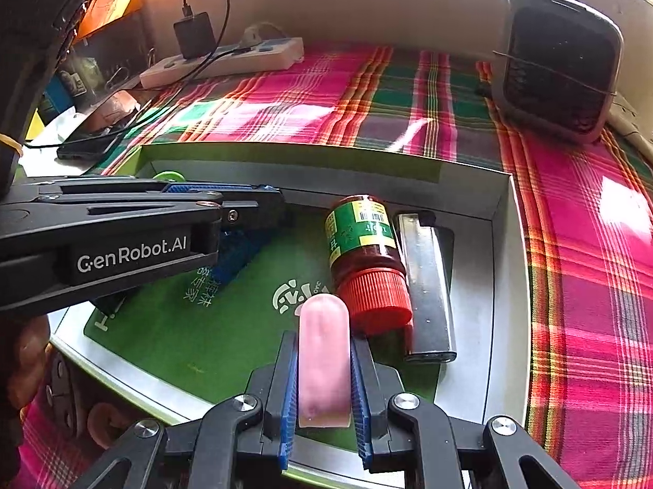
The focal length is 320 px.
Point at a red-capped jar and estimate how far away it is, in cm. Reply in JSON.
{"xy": [367, 254], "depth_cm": 12.4}
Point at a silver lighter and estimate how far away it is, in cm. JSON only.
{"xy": [426, 287], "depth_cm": 13.4}
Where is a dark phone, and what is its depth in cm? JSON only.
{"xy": [96, 141], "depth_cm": 27.3}
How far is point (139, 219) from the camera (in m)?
0.070
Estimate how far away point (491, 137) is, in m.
0.222
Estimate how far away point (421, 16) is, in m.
0.329
